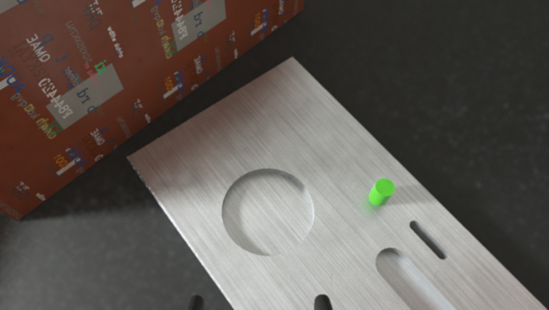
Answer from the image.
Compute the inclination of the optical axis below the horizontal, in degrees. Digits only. 63
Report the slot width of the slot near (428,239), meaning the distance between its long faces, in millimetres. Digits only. 5
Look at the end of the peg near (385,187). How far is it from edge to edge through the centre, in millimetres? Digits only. 9
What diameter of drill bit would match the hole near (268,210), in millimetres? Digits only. 43
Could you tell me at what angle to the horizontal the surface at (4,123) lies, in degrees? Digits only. 90
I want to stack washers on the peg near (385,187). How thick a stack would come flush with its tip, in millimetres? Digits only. 13
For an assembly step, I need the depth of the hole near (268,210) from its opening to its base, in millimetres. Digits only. 5
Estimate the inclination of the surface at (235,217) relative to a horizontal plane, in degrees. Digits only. 0
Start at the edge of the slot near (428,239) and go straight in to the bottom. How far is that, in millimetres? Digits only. 8
